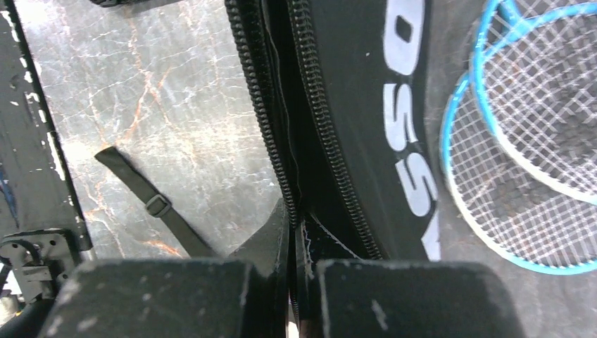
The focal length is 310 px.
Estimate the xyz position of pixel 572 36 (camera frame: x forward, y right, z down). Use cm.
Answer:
(23.3, 21.2, -10.2)

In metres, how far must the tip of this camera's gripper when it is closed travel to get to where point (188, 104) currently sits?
0.168

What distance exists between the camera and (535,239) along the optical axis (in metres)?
0.289

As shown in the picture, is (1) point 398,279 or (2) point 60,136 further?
(2) point 60,136

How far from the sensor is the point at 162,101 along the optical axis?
26.7cm

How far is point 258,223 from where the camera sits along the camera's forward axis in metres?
0.298

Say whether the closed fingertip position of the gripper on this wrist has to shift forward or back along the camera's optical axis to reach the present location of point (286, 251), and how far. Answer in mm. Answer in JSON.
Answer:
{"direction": "back", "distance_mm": 65}

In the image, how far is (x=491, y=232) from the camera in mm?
288

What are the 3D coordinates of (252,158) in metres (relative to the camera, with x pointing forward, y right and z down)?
(0.279, -0.041, -0.011)

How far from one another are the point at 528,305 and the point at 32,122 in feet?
1.705

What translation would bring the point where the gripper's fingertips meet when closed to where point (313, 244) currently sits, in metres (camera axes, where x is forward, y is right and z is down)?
(-0.062, 0.006, 0.005)

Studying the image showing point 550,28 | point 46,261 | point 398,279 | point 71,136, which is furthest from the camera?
point 46,261

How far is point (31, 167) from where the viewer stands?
11.39 inches

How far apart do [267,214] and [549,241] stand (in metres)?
0.272

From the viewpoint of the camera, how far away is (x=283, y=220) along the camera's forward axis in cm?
11.1

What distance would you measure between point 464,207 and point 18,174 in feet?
1.398

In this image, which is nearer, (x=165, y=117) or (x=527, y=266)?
(x=165, y=117)

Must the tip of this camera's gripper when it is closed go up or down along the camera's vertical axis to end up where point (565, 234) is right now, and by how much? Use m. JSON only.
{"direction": "down", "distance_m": 0.044}

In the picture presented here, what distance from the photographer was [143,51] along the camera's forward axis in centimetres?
25.5

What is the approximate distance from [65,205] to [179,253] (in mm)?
122

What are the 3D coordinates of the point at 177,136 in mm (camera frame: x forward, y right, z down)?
(275, -108, -31)

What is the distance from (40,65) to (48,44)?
2.0cm

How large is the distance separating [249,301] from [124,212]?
1.019ft

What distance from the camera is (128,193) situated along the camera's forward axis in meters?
0.294

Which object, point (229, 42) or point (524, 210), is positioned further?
point (524, 210)

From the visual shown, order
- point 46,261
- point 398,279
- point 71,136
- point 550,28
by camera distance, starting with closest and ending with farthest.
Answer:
point 398,279 < point 550,28 < point 71,136 < point 46,261

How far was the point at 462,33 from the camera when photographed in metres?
0.242
